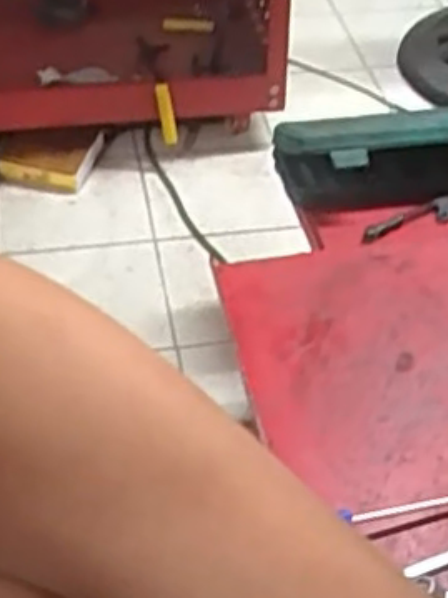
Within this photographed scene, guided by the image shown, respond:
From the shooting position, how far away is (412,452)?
738mm

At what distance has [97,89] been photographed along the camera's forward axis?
1.273 metres

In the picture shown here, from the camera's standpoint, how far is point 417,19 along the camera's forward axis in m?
1.589

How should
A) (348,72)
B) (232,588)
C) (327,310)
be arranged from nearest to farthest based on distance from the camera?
1. (232,588)
2. (327,310)
3. (348,72)

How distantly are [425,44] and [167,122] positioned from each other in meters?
0.440

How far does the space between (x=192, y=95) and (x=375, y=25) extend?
531 millimetres

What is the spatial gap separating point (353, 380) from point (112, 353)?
0.539 meters

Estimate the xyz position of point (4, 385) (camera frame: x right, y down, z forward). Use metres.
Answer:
(-0.060, 0.024, 0.260)

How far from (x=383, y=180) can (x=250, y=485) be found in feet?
2.383

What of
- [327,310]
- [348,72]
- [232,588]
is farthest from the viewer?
[348,72]

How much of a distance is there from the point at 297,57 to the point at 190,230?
0.413 metres

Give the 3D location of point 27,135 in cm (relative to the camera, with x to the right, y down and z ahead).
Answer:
(-25.8, -21.3, 129.0)

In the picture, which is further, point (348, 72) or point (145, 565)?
point (348, 72)

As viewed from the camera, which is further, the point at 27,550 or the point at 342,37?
the point at 342,37

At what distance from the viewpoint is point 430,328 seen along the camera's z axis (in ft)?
2.736

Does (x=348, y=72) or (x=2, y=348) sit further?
(x=348, y=72)

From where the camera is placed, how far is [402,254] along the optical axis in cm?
91.0

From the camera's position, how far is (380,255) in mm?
912

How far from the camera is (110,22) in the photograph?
57.85 inches

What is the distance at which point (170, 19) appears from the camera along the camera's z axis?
4.700ft

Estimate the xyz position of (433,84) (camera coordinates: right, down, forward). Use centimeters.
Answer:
(31.7, -32.2, 143.9)

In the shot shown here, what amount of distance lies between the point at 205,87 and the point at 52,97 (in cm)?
20.0

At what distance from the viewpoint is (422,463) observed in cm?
73.1
